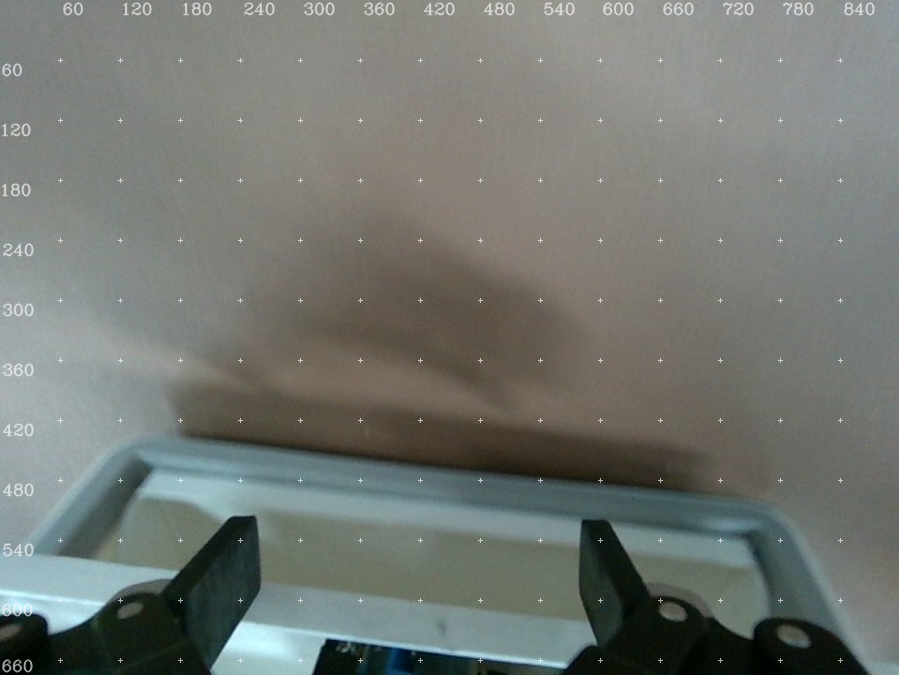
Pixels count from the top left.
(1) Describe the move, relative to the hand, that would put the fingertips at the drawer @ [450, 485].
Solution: Right 0.9 centimeters, up 0.0 centimeters, forward 5.5 centimeters
